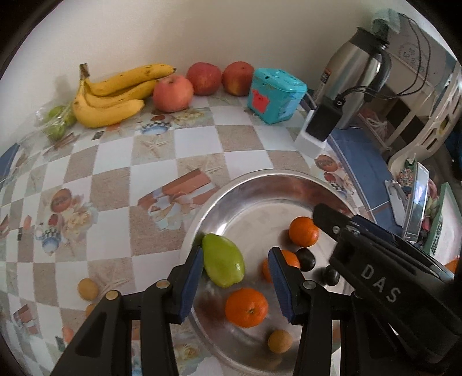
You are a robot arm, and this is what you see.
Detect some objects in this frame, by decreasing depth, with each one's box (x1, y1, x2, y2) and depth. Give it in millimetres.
1. red apple: [222, 61, 255, 96]; 286 mm
2. red apple: [186, 62, 221, 95]; 271 mm
3. white power strip: [295, 109, 327, 159]; 262 mm
4. yellow banana: [85, 80, 157, 108]; 249 mm
5. turquoise plastic box: [247, 68, 308, 124]; 240 mm
6. red apple: [153, 74, 193, 113]; 234 mm
7. yellow banana: [86, 64, 176, 96]; 231 mm
8. black power adapter: [305, 96, 343, 141]; 211 mm
9. round metal tray: [180, 169, 353, 375]; 210 mm
10. black olive: [296, 248, 316, 272]; 173 mm
11. black olive: [322, 264, 340, 286]; 171 mm
12. green fruit: [202, 234, 245, 288]; 148 mm
13. brown longan: [267, 330, 293, 354]; 132 mm

